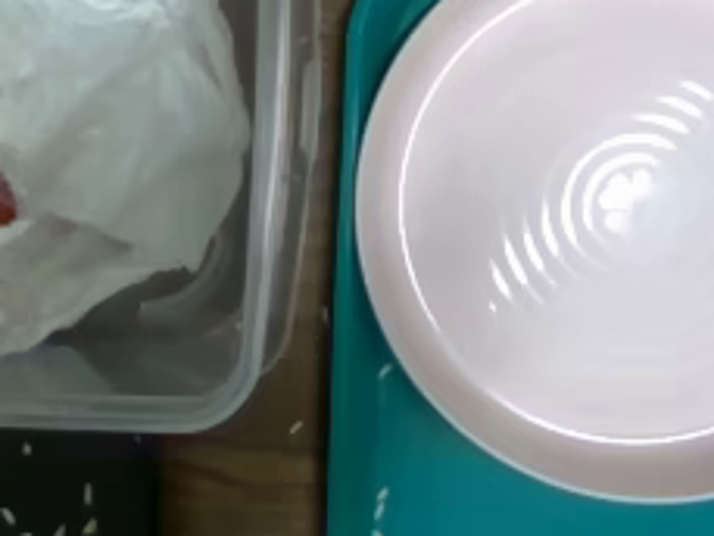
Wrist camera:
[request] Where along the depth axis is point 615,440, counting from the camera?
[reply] 34.2cm
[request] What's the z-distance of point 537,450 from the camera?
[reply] 33.5cm
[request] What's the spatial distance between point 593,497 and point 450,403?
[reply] 6.3cm
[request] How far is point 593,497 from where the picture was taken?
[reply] 35.1cm
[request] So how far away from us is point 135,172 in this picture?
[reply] 30.4cm
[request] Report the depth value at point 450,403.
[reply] 33.0cm
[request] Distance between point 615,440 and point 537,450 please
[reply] 2.7cm
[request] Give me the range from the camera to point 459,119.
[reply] 33.5cm
